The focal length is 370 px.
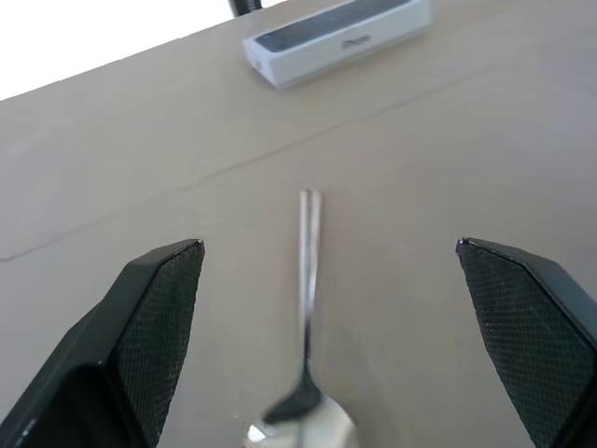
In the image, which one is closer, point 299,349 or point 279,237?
point 299,349

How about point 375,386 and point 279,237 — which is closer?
point 375,386

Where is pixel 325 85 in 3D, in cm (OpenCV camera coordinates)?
(2.4, -13.8, 35.5)

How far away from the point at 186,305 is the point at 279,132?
246 millimetres

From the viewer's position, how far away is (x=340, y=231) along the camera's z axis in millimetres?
211

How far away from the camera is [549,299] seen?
0.066 m

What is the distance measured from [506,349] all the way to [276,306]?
4.62 inches

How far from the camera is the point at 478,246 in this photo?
0.092 m

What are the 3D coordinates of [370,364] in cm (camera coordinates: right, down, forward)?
(2.8, 5.5, 14.9)

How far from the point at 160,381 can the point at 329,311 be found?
0.363ft

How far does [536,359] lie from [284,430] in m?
0.103

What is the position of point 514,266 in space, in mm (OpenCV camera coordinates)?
(45, 8, 77)

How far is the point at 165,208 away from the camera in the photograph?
0.904 ft

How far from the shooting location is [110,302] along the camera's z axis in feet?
0.215

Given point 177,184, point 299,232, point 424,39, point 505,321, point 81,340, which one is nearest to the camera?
point 81,340

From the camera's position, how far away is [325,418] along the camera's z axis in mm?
142

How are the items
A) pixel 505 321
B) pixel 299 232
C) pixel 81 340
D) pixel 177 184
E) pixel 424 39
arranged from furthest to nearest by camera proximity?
pixel 424 39 → pixel 177 184 → pixel 299 232 → pixel 505 321 → pixel 81 340

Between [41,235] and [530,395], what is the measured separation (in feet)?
1.102

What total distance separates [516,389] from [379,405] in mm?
71

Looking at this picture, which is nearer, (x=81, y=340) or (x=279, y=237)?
(x=81, y=340)

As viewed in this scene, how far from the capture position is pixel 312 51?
344 millimetres

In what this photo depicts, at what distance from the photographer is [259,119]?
1.108ft

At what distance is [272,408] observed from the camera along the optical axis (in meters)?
0.147
